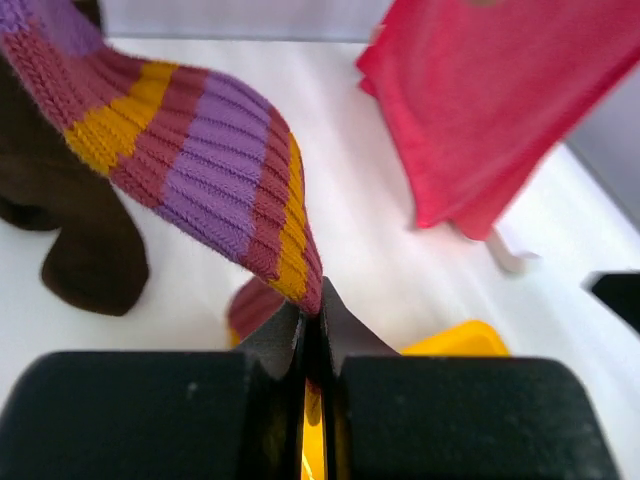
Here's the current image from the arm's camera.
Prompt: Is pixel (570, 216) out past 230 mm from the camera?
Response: Yes.

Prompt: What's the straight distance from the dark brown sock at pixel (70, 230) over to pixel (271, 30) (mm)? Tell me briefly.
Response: I get 396 mm.

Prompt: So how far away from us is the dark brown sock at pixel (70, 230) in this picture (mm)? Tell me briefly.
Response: That's 290 mm.

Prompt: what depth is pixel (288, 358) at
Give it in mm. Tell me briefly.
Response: I'd estimate 77 mm.

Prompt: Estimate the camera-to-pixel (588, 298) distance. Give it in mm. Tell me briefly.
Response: Its depth is about 430 mm.

